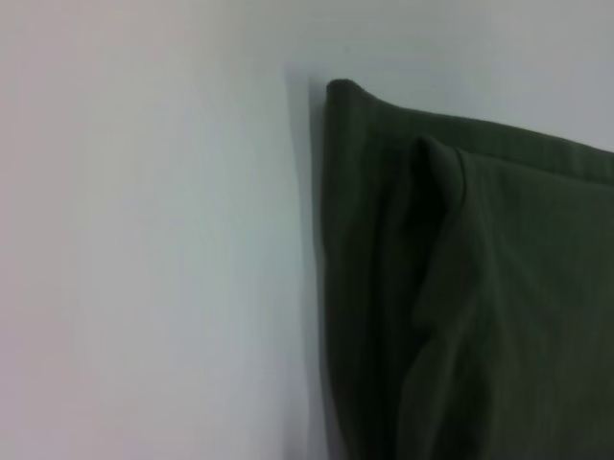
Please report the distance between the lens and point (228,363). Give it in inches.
7.0
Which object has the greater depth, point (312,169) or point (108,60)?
point (312,169)
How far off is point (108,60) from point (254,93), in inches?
1.9
